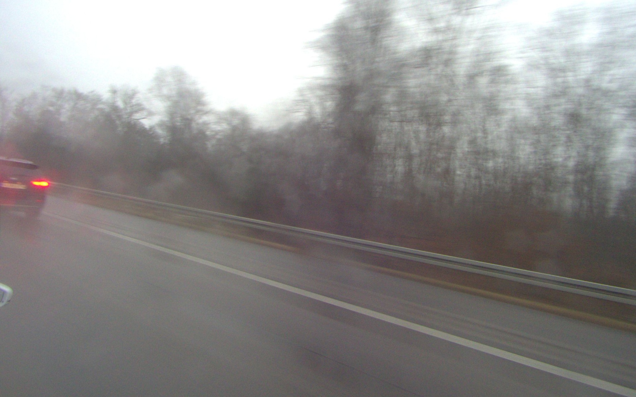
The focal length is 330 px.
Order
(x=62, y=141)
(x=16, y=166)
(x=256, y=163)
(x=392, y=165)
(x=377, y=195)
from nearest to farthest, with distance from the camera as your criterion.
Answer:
(x=16, y=166) < (x=62, y=141) < (x=392, y=165) < (x=377, y=195) < (x=256, y=163)

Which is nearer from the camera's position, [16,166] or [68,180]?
[68,180]

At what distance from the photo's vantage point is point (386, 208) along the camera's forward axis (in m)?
22.2

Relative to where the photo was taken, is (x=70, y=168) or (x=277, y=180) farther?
(x=277, y=180)

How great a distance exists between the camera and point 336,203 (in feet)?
92.6

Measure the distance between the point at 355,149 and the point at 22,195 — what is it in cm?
2008

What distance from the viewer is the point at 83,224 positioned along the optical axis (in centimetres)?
921

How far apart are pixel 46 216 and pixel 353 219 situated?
764 inches

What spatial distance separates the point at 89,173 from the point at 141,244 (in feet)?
9.20

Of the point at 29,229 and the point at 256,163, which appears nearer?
the point at 29,229

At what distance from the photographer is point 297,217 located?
1076 inches

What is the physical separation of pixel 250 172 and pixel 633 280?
26142 millimetres

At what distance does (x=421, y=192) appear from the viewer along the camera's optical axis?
24.4 meters

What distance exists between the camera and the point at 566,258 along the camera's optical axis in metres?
18.3

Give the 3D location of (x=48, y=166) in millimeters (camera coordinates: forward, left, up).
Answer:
(8553, 7080, 1029)

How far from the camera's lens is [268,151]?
2710 cm

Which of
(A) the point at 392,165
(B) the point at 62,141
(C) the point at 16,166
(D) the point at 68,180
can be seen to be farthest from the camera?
(A) the point at 392,165

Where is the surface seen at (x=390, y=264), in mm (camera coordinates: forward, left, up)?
(22257, -4819, -3714)

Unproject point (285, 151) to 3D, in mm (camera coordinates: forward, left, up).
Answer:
(26474, 2724, 4338)

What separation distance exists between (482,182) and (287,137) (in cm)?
2738

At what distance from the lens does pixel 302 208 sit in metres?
27.6

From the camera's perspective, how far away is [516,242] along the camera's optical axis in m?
17.9

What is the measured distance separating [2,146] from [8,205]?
4.43ft
